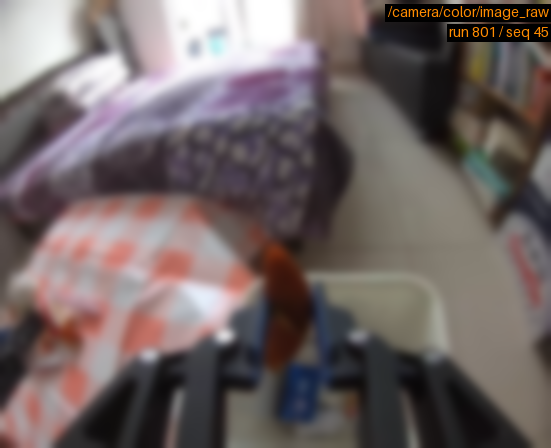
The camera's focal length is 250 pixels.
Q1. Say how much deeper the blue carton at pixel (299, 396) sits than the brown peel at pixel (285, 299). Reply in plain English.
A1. Just about 22.7 cm.

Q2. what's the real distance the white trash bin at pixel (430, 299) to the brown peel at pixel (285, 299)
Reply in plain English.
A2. About 21.3 cm, straight-line.

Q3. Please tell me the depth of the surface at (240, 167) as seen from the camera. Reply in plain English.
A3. Looks like 41.5 cm.

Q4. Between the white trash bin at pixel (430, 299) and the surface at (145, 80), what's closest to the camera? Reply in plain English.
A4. the white trash bin at pixel (430, 299)

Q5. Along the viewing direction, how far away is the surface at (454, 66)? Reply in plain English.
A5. The depth is 60.8 cm.

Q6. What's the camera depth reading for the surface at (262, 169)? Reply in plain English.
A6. 39.4 cm, roughly.

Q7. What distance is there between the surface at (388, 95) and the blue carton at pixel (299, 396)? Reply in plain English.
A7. Looks like 168.9 cm.

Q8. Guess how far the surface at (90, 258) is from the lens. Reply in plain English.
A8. About 34.1 cm from the camera.

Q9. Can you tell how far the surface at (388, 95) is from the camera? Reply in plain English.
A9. Roughly 136.3 cm from the viewpoint.

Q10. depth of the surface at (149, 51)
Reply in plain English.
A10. 188.7 cm.

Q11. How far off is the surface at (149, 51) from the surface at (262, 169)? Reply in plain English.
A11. Estimated: 265.1 cm.

